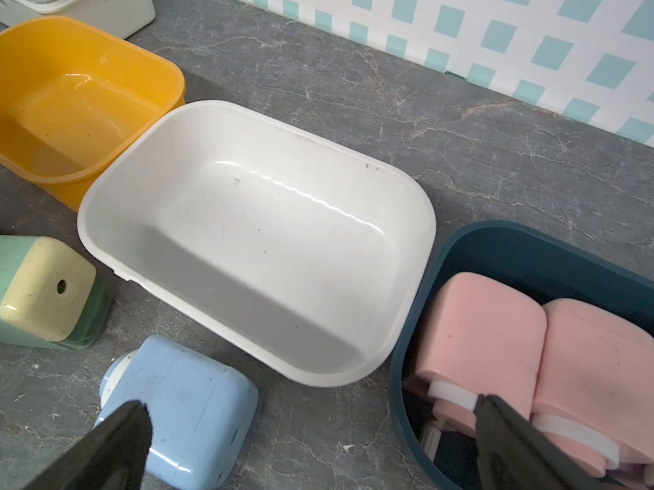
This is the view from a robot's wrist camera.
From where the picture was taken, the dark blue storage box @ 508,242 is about 246 mm away.
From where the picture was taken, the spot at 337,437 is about 229 mm away.
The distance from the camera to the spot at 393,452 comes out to 227 mm.
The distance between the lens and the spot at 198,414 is 160 mm.
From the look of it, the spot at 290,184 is 327 mm from the camera.
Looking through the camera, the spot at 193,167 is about 331 mm away.
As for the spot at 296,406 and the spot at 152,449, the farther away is the spot at 296,406.
